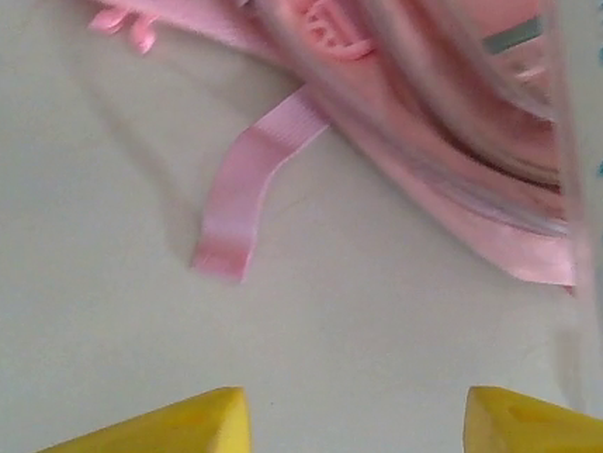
The range from the camera to pixel x=312, y=215 is 28.2 centimeters.
Seen from the camera, of pixel x=267, y=113 and pixel x=589, y=428 the further one is pixel x=267, y=113.
In the real scene, pixel x=589, y=428 and pixel x=546, y=297 are separated by 25.7 centimeters, point to point.
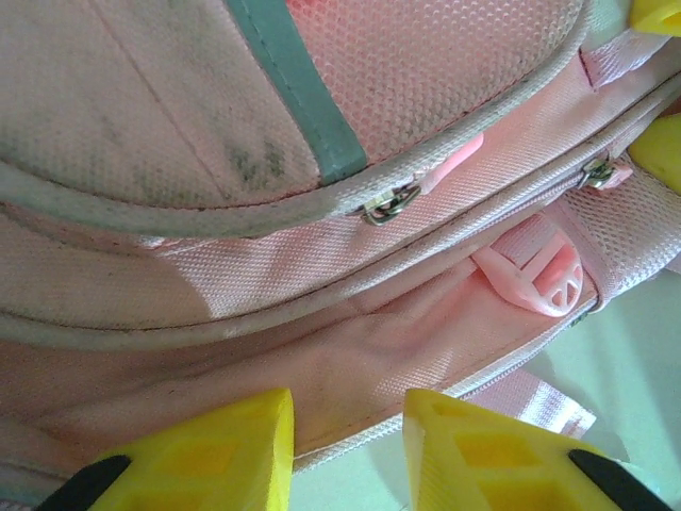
The range from the camera to pixel x=421, y=251 is 10.9 centimeters.
In the real scene, pixel x=16, y=437 and pixel x=421, y=251 are separated by 9.4 centimeters, point to point.
